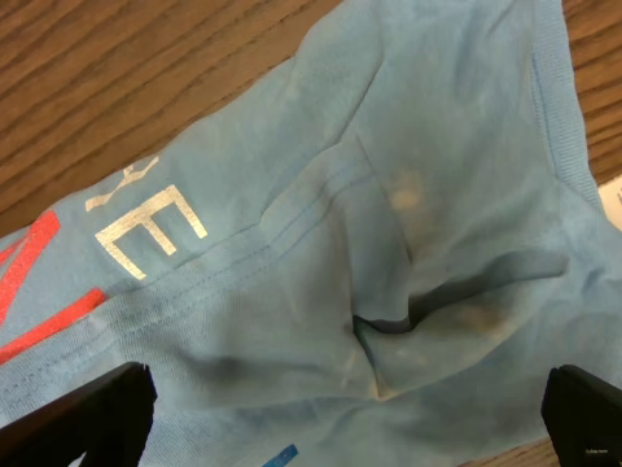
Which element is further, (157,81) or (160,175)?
(157,81)

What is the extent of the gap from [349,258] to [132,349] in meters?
0.083

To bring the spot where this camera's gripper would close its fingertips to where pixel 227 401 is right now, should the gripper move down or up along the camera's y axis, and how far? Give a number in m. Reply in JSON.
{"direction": "down", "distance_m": 0.029}

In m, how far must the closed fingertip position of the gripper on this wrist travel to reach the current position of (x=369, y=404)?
0.087

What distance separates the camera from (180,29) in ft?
0.569

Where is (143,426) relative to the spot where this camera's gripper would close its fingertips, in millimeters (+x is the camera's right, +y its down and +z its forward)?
(-45, 8, 0)

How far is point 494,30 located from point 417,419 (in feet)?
0.501

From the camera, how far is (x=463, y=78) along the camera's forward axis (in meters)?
0.146

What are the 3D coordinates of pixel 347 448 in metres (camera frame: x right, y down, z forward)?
(0.016, 0.091, 0.178)

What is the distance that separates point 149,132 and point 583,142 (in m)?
0.175

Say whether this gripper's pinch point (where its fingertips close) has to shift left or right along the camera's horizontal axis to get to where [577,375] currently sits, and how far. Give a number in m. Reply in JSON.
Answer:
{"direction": "right", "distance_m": 0.045}

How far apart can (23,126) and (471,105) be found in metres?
0.181

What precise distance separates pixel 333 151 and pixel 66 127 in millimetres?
115

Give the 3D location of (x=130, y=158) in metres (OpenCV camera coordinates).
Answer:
(-0.074, -0.031, 0.181)

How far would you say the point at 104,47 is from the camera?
0.178 m

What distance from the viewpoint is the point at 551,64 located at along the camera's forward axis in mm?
154

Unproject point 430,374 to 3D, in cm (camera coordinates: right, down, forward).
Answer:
(4.5, 5.2, 15.3)

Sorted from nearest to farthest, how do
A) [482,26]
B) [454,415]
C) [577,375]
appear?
[577,375]
[482,26]
[454,415]

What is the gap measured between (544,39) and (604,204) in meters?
0.070

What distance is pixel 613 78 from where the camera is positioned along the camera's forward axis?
0.155m

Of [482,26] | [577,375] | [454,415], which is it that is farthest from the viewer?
[454,415]

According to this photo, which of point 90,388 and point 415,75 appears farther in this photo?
point 415,75

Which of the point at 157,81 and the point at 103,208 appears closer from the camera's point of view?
the point at 103,208

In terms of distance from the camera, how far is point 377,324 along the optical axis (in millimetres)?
160

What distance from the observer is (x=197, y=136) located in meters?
0.151

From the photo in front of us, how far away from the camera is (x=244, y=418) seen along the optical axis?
17.3 cm

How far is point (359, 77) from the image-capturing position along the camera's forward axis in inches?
5.74
